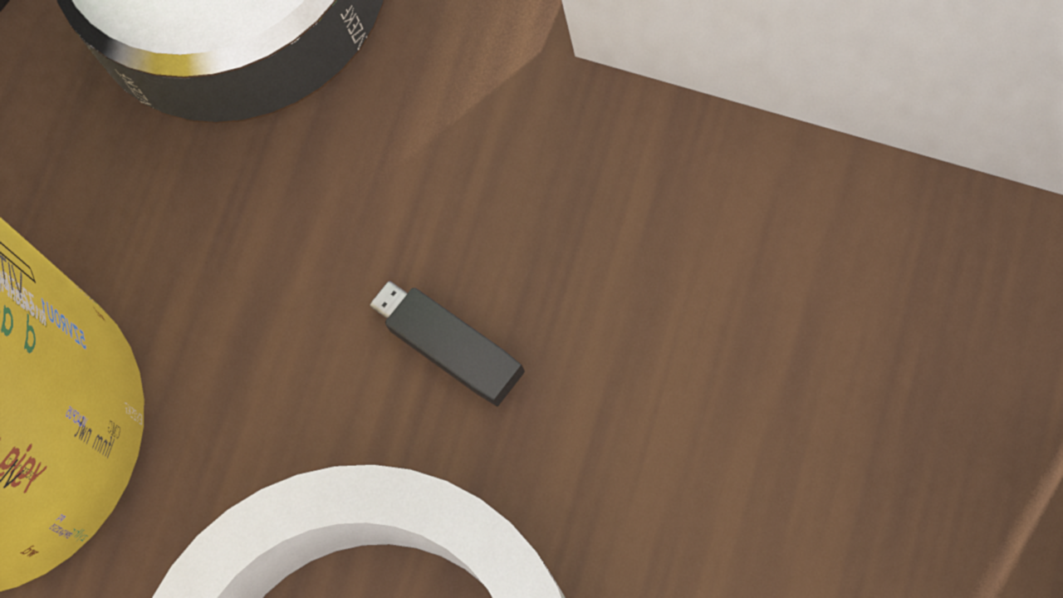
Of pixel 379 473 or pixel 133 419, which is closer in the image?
pixel 379 473

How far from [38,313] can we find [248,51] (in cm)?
9.4

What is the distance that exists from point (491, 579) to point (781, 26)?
0.465ft

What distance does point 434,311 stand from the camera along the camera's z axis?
41.7 centimetres

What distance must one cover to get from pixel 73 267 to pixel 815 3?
204 millimetres

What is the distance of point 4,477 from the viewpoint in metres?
0.36

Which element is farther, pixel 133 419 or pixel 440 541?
pixel 133 419

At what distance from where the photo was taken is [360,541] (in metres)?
0.40

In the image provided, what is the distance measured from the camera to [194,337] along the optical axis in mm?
431

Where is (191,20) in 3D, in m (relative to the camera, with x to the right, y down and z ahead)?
(-0.085, -0.070, 0.423)

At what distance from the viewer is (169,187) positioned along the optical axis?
44.7cm

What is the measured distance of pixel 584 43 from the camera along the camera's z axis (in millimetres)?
435

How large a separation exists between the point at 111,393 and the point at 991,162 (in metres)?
0.22

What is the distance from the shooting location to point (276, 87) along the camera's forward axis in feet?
1.43

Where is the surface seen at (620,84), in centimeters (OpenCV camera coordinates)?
(2.3, -5.6, 43.9)

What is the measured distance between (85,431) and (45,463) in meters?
0.01

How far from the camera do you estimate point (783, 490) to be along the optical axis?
39.7cm

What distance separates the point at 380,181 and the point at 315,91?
0.03 metres

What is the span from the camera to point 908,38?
0.37m

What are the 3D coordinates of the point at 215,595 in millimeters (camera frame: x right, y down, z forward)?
(-72, 67, 383)
